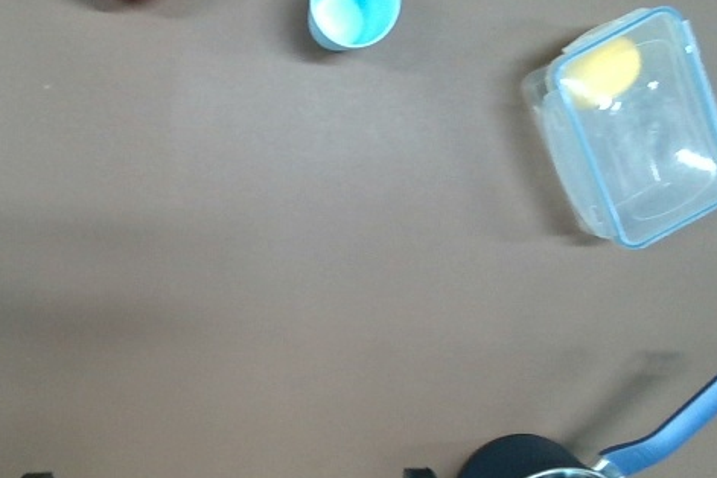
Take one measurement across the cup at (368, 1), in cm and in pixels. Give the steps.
Physical size ≈ 8.4 cm
Edge pixels: (309, 1), (401, 1)
Size in pixels = 401 - 309 = 92 px
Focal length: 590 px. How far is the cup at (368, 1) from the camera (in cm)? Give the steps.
Distance from the camera = focal length × physical size / size in pixels = 590 × 8.4 / 92 = 53.9 cm
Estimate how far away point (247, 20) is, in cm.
56.5
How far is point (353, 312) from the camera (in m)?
0.629
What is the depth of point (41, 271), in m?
0.594
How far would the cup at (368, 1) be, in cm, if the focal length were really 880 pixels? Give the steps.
Distance from the camera = focal length × physical size / size in pixels = 880 × 8.4 / 92 = 80.3 cm
